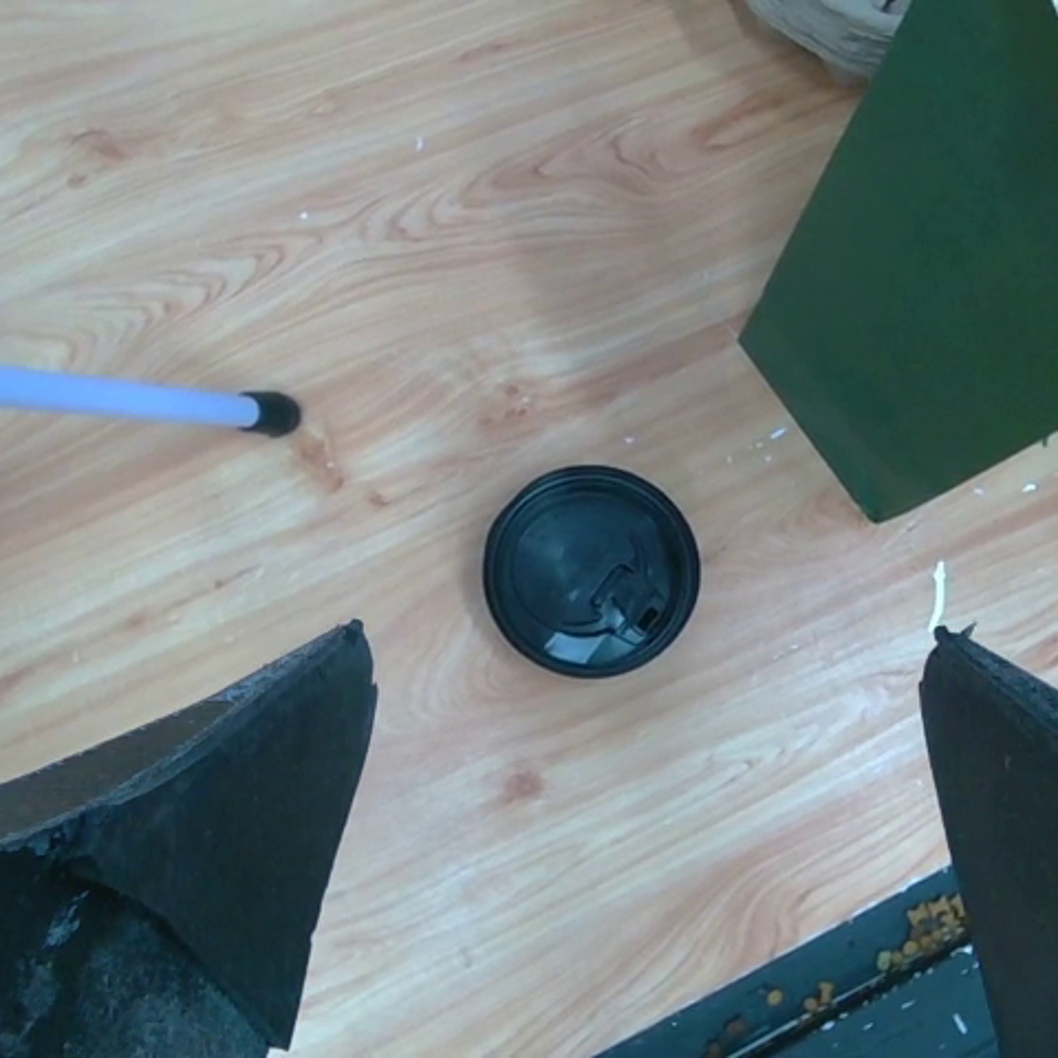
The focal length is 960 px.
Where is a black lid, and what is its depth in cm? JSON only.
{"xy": [589, 552], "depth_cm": 41.6}
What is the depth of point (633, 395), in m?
0.445
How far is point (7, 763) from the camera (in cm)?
39.3
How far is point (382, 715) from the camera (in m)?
0.412
